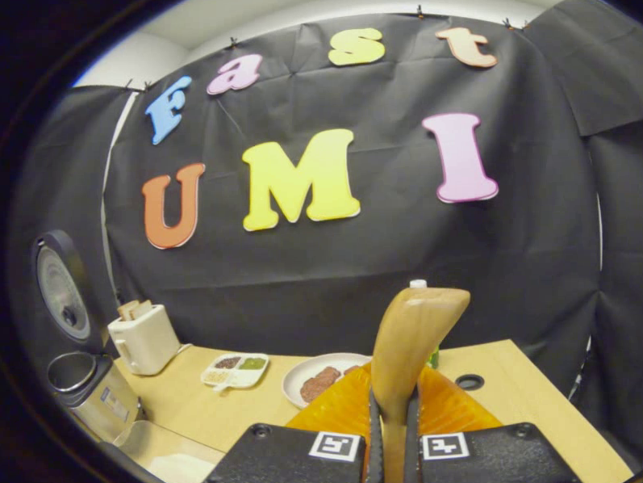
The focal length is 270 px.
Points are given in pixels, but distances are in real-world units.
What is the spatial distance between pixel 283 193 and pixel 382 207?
30.2 centimetres

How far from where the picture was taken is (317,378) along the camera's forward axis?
466 mm

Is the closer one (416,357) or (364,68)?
(416,357)

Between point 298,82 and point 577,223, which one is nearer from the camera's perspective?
point 577,223

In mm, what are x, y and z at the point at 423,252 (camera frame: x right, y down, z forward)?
(261, 31, 636)

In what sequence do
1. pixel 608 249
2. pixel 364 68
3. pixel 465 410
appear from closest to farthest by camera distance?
1. pixel 465 410
2. pixel 608 249
3. pixel 364 68

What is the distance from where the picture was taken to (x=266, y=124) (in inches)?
31.09

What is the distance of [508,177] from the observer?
557mm

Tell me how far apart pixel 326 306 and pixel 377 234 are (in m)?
0.27

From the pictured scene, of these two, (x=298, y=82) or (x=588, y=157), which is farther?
(x=298, y=82)

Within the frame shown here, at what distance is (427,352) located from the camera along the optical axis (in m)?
0.08

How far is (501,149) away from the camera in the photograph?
0.56 meters

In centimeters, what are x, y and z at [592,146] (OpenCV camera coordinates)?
(76.9, -36.9, 40.2)

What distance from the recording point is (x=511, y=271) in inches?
22.02

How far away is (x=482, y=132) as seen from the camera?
0.57 m

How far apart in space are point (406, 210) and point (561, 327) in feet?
2.15

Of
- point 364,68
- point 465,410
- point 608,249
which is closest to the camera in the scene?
point 465,410

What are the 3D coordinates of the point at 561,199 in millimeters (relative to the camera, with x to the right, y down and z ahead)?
(656, -160, 494)

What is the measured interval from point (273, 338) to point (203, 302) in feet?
0.94

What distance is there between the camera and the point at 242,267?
79.8 cm

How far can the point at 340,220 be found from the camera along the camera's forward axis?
28.34 inches

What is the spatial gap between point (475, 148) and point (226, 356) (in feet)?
3.11

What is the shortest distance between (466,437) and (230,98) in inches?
43.79
